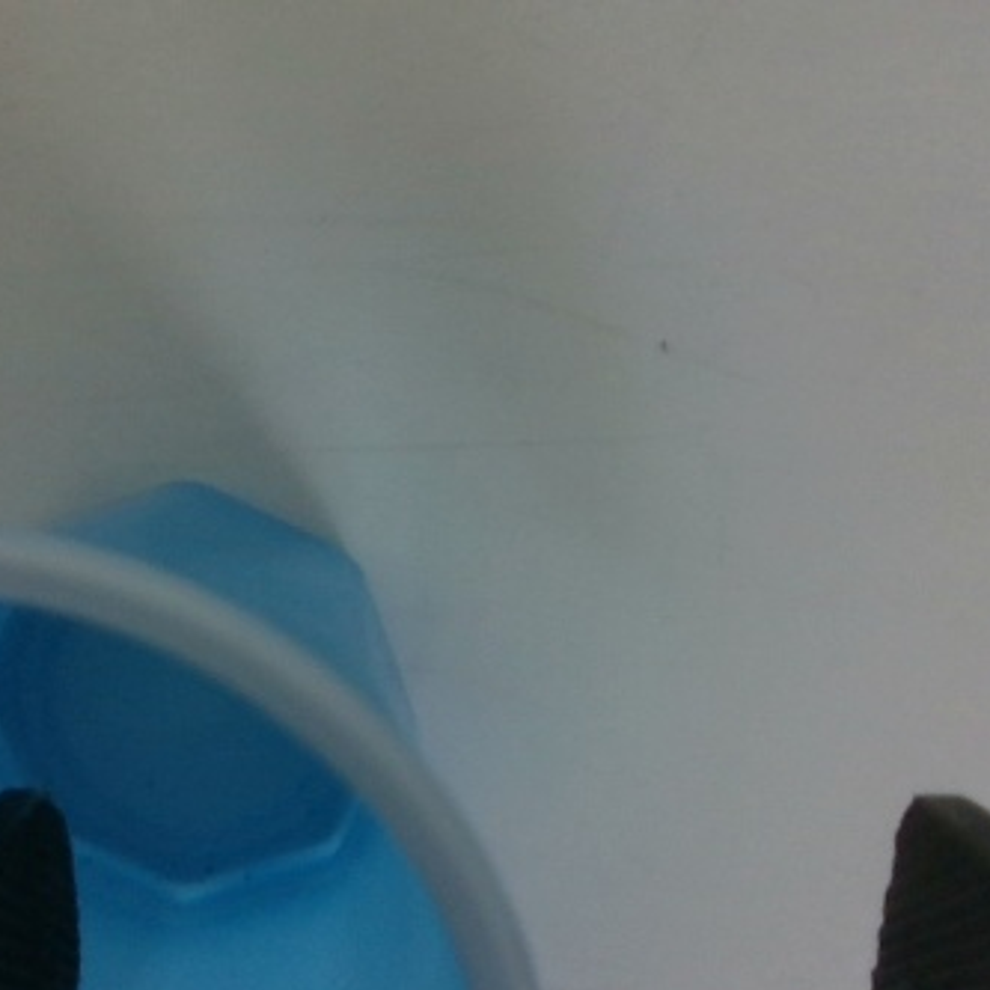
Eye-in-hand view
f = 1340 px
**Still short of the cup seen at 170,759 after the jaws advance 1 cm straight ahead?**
yes

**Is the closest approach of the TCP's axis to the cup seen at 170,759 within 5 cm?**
yes

